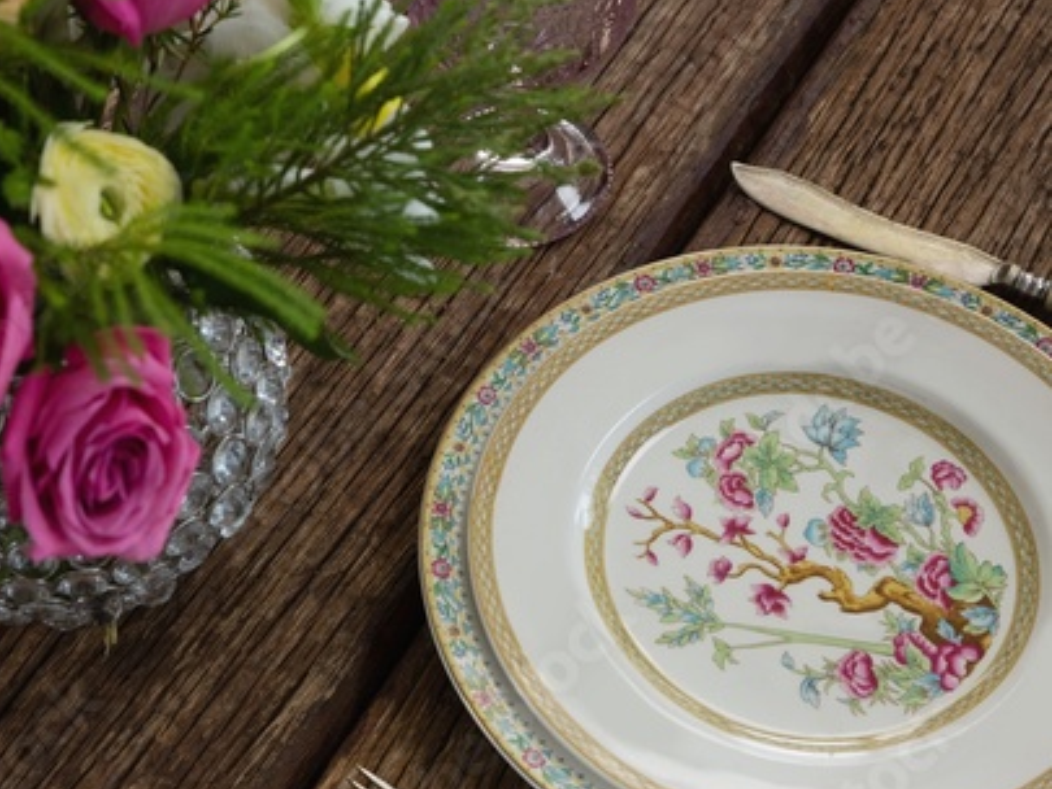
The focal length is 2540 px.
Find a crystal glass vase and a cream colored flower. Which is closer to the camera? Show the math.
Crystal glass vase: pixel (87, 593), depth ≈ 90.9 cm
Cream colored flower: pixel (100, 185), depth ≈ 70.7 cm
Depths: 70.7 < 90.9
Closer to the camera: cream colored flower
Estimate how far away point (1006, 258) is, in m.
1.05
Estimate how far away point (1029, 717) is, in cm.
90.5
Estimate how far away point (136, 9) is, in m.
0.72
